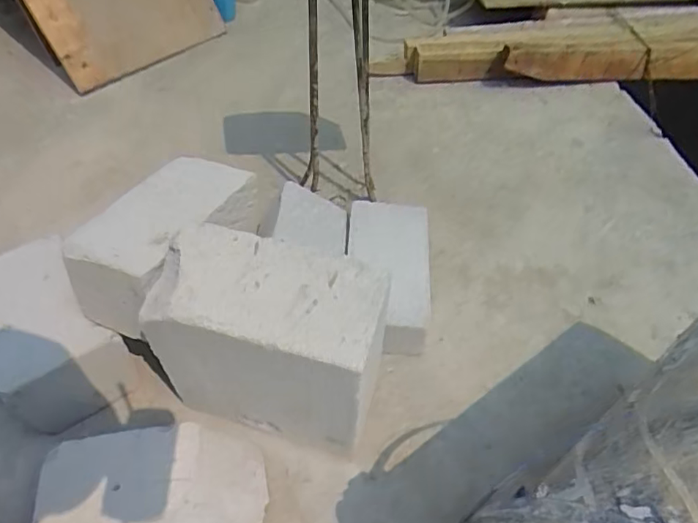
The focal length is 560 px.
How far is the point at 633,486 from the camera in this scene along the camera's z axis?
31.1cm

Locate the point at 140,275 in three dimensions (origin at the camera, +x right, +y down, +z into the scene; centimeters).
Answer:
(-18.9, 1.3, 48.8)

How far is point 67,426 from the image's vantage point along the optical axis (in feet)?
1.91

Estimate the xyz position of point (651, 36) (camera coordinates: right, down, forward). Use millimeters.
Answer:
(550, -412, 1084)

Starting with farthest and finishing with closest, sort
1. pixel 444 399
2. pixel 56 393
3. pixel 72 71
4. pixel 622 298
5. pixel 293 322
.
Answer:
1. pixel 72 71
2. pixel 622 298
3. pixel 444 399
4. pixel 56 393
5. pixel 293 322

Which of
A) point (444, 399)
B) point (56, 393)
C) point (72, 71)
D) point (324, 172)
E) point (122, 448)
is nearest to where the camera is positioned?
point (122, 448)

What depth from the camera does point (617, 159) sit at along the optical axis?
0.91 meters

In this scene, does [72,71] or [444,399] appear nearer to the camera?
[444,399]

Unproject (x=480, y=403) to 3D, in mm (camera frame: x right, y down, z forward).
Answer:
(144, 157, 623)

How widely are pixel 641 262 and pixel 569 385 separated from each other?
22.5cm

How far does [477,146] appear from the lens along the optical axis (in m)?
0.94

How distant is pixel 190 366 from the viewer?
0.51m

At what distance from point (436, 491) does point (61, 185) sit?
0.78 metres

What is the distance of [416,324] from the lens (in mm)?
625

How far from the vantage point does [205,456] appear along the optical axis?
1.666 feet

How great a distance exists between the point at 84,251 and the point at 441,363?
410mm

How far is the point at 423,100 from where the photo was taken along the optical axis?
1041 mm

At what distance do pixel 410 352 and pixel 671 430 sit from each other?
0.34 meters

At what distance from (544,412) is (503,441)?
0.06 m

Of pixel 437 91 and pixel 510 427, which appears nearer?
pixel 510 427

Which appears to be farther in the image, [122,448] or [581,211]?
[581,211]

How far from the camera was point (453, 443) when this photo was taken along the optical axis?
1.950 ft

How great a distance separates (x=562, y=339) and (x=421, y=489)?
258 mm
